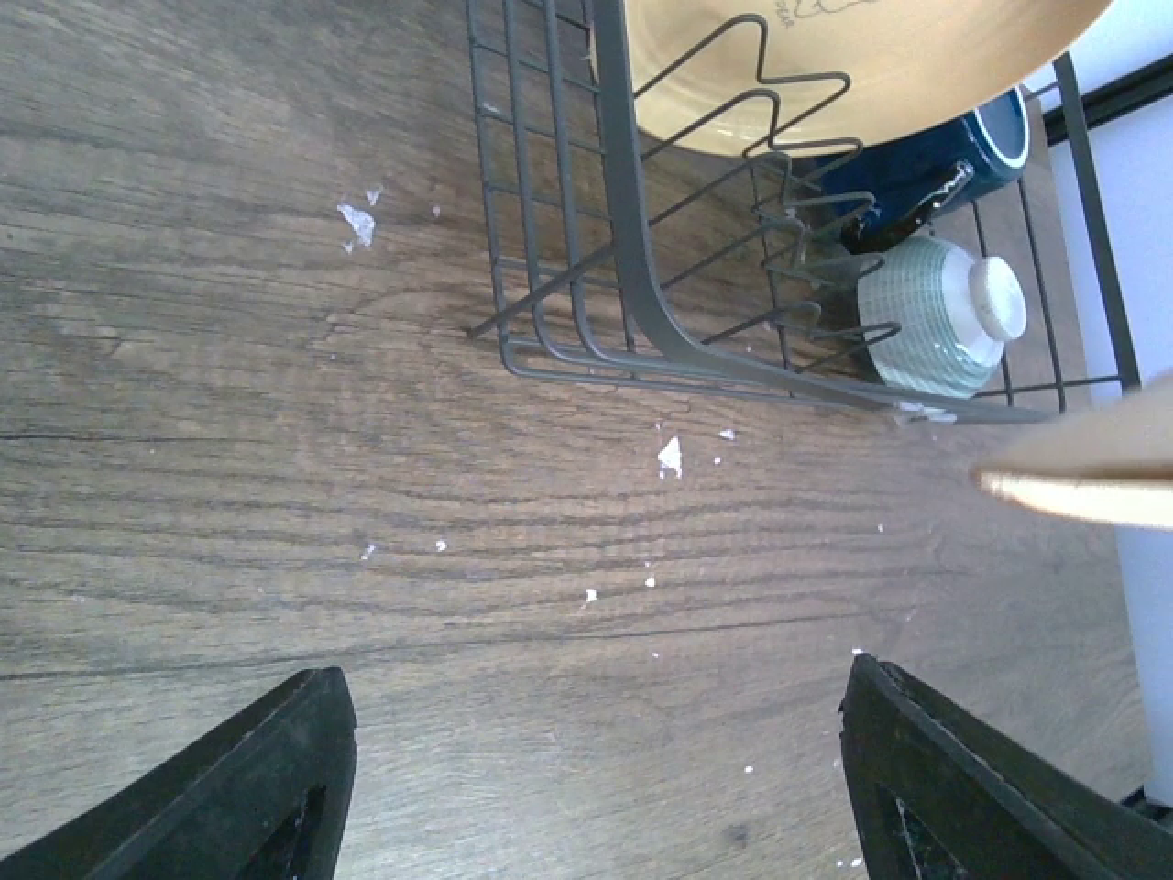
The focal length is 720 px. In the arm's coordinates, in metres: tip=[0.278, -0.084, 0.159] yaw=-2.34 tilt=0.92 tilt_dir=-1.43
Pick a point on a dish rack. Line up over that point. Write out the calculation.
Dish rack: at (693, 288)
Going straight down, the gripper lands at: (279, 664)
Gap right in the picture ≈ 0.182 m
Gap up in the picture ≈ 0.173 m
Picture right, in the arm's axes = (cos(yaw), sin(yaw)) = (cos(-2.34), sin(-2.34)) = (-0.696, -0.718)
Picture up, in the arm's axes = (-sin(yaw), cos(yaw)) = (0.718, -0.696)
Move = gap right × picture right + gap up × picture up = 0.182 × (-0.696, -0.718) + 0.173 × (0.718, -0.696) = (-0.002, -0.251) m
Goal = tip + move = (0.278, -0.084) + (-0.002, -0.251) = (0.276, -0.335) m
Length of the move = √((-0.002)² + (-0.251)²) = 0.251 m
Lined up before the move (within 0.02 m)? 0.251 ≥ 0.02, so no
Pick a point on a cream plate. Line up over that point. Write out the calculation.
Cream plate: at (922, 63)
Going straight down, the gripper lands at: (279, 664)
Gap right in the picture ≈ 0.218 m
Gap up in the picture ≈ 0.250 m
Picture right, in the arm's axes = (cos(yaw), sin(yaw)) = (cos(-2.34), sin(-2.34)) = (-0.696, -0.718)
Picture up, in the arm's axes = (-sin(yaw), cos(yaw)) = (0.718, -0.696)
Move = gap right × picture right + gap up × picture up = 0.218 × (-0.696, -0.718) + 0.250 × (0.718, -0.696) = (0.028, -0.331) m
Goal = tip + move = (0.278, -0.084) + (0.028, -0.331) = (0.306, -0.415) m
Length of the move = √(0.028² + (-0.331)²) = 0.332 m
Lined up before the move (within 0.02 m)? 0.332 ≥ 0.02, so no
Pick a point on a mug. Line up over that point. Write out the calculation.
Mug: at (922, 175)
Going straight down, the gripper lands at: (279, 664)
Gap right in the picture ≈ 0.292 m
Gap up in the picture ≈ 0.246 m
Picture right, in the arm's axes = (cos(yaw), sin(yaw)) = (cos(-2.34), sin(-2.34)) = (-0.696, -0.718)
Picture up, in the arm's axes = (-sin(yaw), cos(yaw)) = (0.718, -0.696)
Move = gap right × picture right + gap up × picture up = 0.292 × (-0.696, -0.718) + 0.246 × (0.718, -0.696) = (-0.027, -0.381) m
Goal = tip + move = (0.278, -0.084) + (-0.027, -0.381) = (0.251, -0.465) m
Length of the move = √((-0.027)² + (-0.381)²) = 0.382 m
Lined up before the move (within 0.02 m)? 0.382 ≥ 0.02, so no
